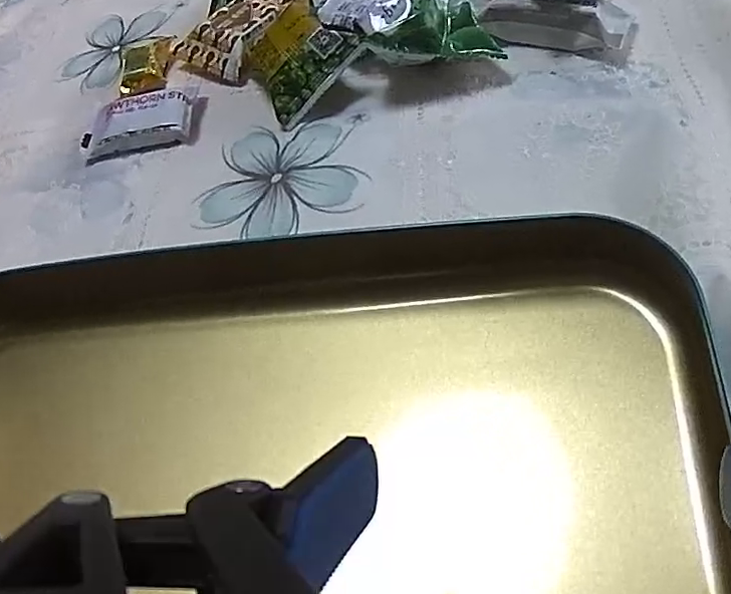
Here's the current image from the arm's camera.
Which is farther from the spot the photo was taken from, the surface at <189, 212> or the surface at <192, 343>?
The surface at <189, 212> is the farther one.
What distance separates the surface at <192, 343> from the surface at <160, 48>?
About 0.194 meters.
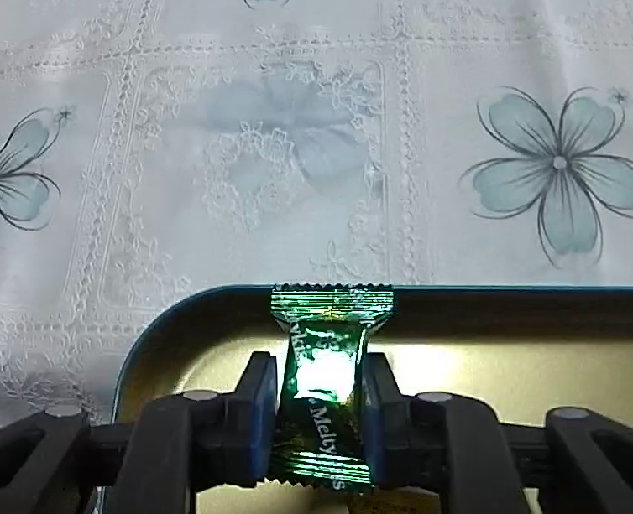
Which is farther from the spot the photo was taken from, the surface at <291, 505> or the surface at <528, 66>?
The surface at <528, 66> is the farther one.
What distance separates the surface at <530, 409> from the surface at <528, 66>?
About 0.146 meters.
